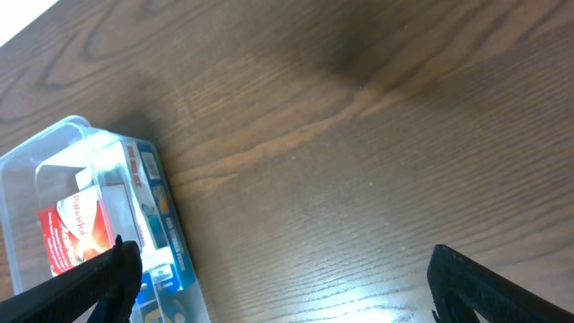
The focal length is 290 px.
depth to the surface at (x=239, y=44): 32.3 cm
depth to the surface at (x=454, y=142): 25.4 cm
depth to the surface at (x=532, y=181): 23.5 cm
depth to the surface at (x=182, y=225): 33.5 cm
